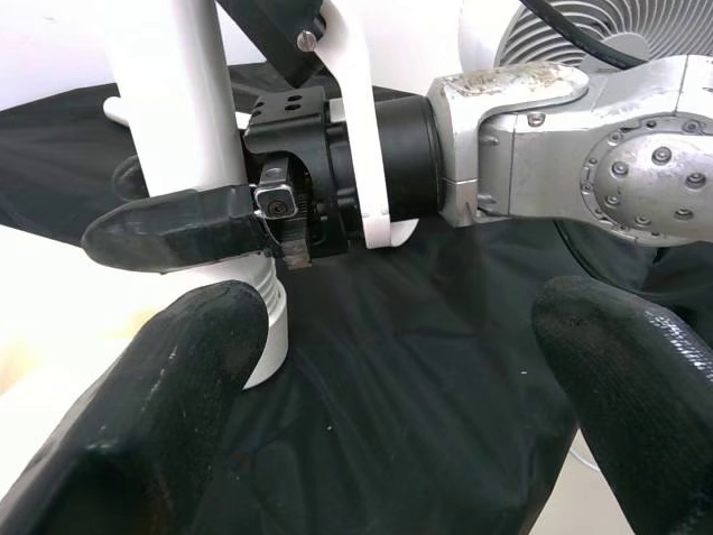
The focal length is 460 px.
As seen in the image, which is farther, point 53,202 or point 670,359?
point 53,202

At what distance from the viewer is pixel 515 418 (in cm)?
18.3

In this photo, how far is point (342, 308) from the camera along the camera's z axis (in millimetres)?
234

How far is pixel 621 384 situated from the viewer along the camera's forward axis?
0.235 feet

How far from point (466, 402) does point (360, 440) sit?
0.157ft

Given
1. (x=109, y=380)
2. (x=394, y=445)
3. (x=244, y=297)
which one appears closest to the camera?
(x=109, y=380)

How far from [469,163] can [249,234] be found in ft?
0.228

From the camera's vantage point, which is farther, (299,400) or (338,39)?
(299,400)

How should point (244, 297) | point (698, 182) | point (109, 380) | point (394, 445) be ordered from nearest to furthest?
point (109, 380)
point (244, 297)
point (698, 182)
point (394, 445)

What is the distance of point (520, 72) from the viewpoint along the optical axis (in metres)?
0.145

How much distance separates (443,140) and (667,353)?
0.304ft

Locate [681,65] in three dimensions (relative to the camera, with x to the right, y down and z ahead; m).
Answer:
(0.095, -0.059, 0.130)

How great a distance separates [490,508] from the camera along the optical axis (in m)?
0.158

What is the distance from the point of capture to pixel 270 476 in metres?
0.163

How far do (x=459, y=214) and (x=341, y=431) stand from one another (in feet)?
0.314

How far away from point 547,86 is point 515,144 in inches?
0.83

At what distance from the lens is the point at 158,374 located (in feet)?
0.204

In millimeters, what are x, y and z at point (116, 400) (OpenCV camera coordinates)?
(-31, 17, 58)

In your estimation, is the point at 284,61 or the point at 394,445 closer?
the point at 284,61

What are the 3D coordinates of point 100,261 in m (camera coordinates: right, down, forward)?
(-0.079, -0.002, 0.140)

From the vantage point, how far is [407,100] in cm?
14.8

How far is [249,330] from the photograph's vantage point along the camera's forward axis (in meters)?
0.088

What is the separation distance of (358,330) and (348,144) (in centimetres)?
11.4
